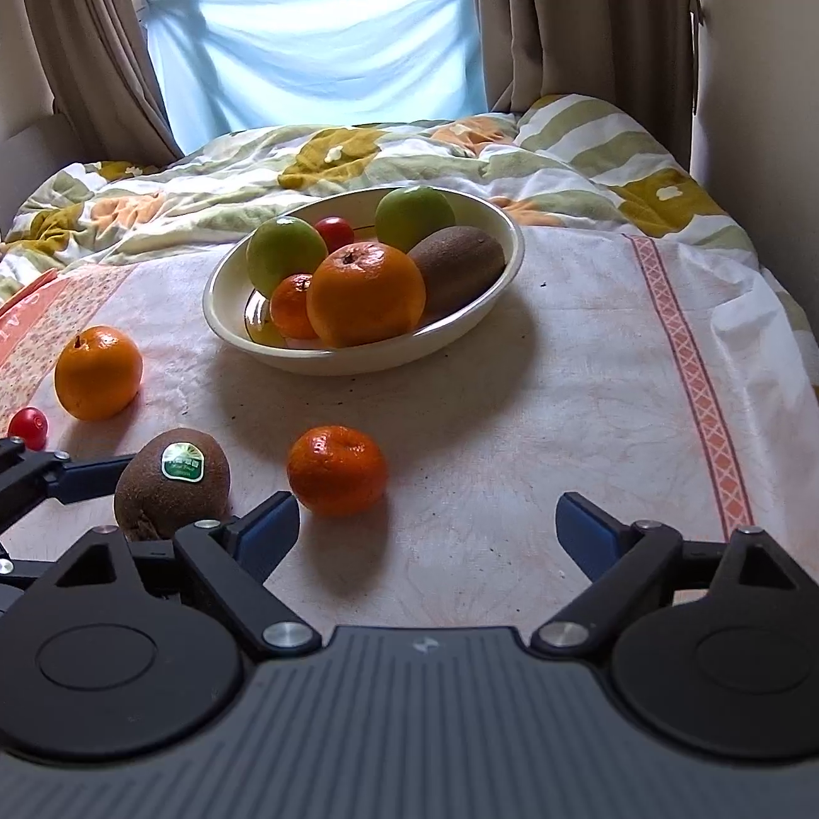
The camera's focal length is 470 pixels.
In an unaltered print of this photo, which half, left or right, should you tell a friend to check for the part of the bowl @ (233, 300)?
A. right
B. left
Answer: B.
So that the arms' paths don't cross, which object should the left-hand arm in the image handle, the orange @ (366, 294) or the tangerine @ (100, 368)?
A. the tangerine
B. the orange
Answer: A.
